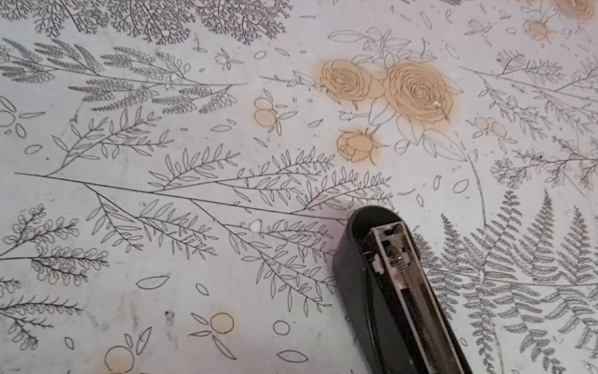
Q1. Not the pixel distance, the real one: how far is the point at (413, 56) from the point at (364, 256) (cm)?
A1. The distance separating the point at (413, 56) and the point at (364, 256) is roughly 14.9 centimetres.

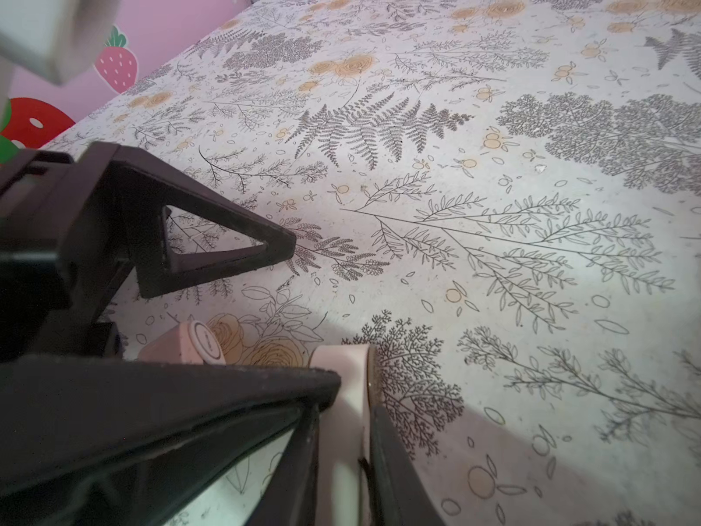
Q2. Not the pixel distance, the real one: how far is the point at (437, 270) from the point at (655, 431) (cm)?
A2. The distance separating the point at (437, 270) and the point at (655, 431) is roughly 9.7 centimetres.

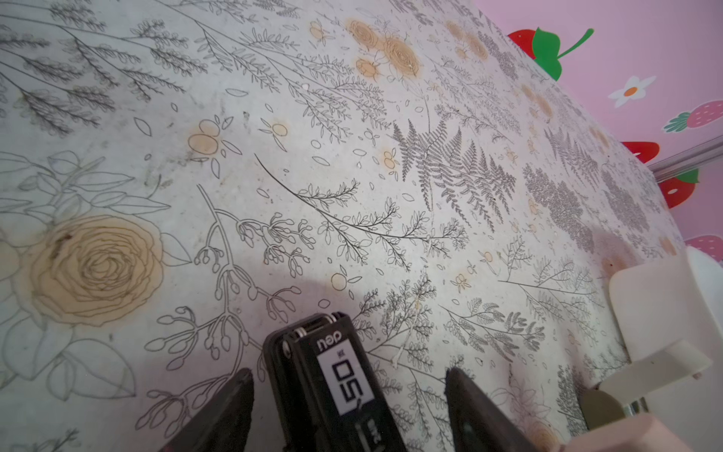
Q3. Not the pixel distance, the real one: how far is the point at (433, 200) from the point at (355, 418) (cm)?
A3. The distance separating the point at (433, 200) and the point at (355, 418) is roughly 15.2 centimetres.

